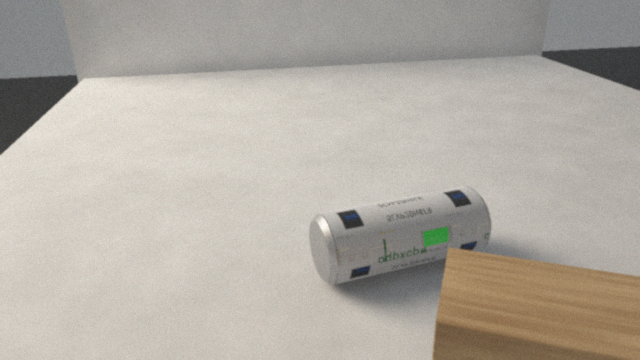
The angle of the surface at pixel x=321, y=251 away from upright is 0°.
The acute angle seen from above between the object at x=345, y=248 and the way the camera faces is 71°.
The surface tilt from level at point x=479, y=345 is 90°.
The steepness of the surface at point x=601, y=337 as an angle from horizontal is 0°.
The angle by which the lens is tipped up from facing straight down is 65°.
